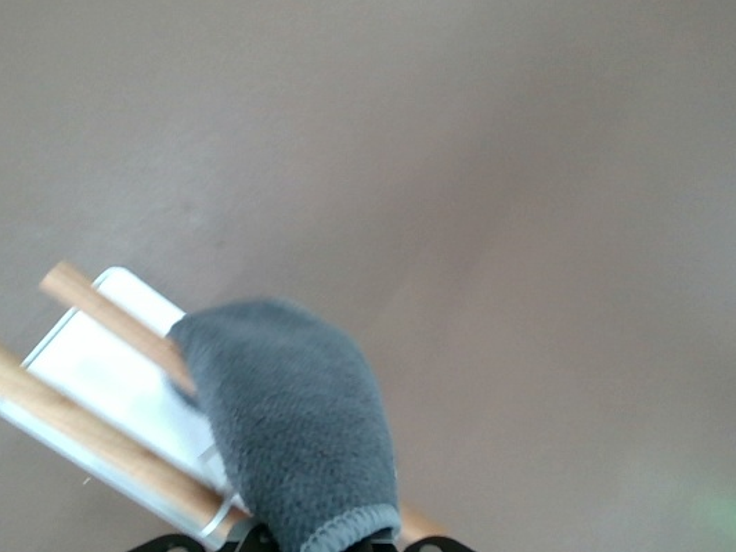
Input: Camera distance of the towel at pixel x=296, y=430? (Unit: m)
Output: ~0.130 m
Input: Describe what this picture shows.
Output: A grey fuzzy cloth with a stitched edge is at the gripper, in front of light wooden rods and a shiny white object, with a plain brownish-grey surface behind.
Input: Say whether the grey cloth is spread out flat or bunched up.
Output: Bunched up
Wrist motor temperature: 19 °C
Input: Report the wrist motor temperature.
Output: 19 °C
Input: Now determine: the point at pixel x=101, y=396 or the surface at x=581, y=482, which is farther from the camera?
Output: the surface at x=581, y=482
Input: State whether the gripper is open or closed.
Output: Can't tell; the cloth hides it
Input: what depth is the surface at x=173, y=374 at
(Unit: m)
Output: ~0.247 m
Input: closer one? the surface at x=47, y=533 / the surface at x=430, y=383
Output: the surface at x=47, y=533
